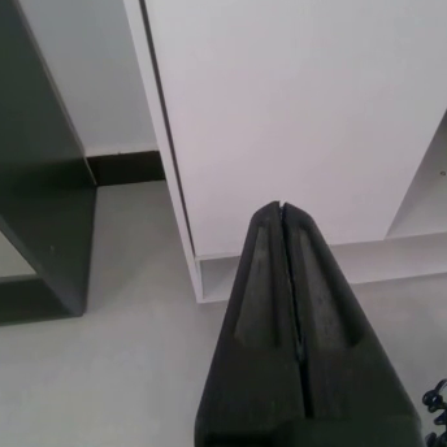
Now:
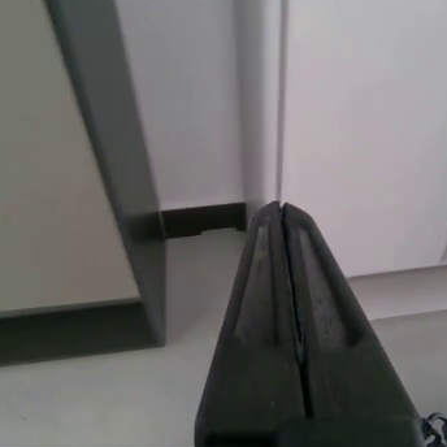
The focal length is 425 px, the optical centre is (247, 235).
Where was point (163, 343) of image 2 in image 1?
[80, 312]
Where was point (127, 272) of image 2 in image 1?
[16, 249]
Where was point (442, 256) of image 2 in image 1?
[389, 230]
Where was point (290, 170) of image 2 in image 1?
[189, 141]
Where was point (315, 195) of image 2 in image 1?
[227, 168]
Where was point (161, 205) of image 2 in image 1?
[86, 151]
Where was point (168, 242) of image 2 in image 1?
[100, 190]
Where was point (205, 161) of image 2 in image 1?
[132, 102]
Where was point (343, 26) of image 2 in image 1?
out of view
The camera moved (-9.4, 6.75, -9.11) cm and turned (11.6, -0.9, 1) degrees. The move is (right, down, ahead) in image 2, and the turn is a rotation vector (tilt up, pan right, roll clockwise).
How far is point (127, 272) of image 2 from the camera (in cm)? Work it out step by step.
Match in image 1: (16, 249)
Lens distortion: small
With the camera's turn undone = (16, 249) rotated by (-11.6, 0.9, -1) degrees = (19, 341)
Disparity in x = 19 − 127 = -108 px
Pixels from centre = 19 − 247 = -228 px
Depth = (focal length × move right − pixels from centre × move ahead) / disparity = (425 × (-9.4) − (-228) × (-9.11)) / (-108) = (-3995 − 2077.08) / (-108) = -6072.08 / (-108) = 56.2 cm
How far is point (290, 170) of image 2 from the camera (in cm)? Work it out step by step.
Match in image 1: (189, 141)
Lens distortion: small
With the camera's turn undone = (189, 141) rotated by (-11.6, 0.9, -1) degrees = (196, 230)
Disparity in x = 196 − 290 = -94 px
Pixels from centre = 196 − 247 = -51 px
Depth = (focal length × move right − pixels from centre × move ahead) / disparity = (425 × (-9.4) − (-51) × (-9.11)) / (-94) = (-3995 − 464.61) / (-94) = -4459.61 / (-94) = 47.4 cm
